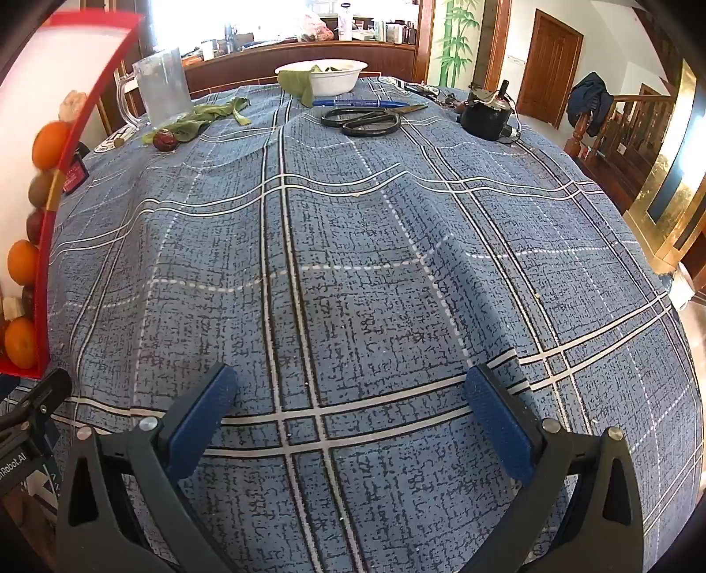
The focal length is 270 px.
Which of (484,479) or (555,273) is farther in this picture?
(555,273)

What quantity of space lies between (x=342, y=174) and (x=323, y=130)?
10.6 cm

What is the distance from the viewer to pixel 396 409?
0.103 metres

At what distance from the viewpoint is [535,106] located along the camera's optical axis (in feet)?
8.806

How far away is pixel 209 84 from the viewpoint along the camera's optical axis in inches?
25.87

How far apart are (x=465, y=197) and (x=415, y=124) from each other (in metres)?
0.159

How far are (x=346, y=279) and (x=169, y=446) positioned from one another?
11.0 cm

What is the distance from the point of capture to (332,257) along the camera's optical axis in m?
0.147

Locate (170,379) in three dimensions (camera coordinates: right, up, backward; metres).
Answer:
(-0.086, -0.042, -0.105)

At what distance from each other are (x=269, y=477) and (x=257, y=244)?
12.4cm

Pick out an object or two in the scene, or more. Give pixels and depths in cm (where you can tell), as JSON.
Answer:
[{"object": "blue pen", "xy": [362, 103], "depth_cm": 31.6}, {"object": "tray", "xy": [44, 264]}, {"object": "blue checked tablecloth", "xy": [375, 264], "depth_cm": 14.7}, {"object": "white bowl", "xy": [326, 74], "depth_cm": 30.1}, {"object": "glass mug", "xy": [163, 86]}]

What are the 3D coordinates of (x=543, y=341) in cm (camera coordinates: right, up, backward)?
(10.7, -2.8, -12.0)

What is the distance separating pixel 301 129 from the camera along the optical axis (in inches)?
9.92

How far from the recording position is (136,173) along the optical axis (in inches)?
8.95

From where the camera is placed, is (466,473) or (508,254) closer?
(466,473)

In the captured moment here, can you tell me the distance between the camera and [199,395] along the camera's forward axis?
7.9 cm

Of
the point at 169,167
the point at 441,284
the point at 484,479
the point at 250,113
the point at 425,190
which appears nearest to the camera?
the point at 484,479

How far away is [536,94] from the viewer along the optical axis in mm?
2525
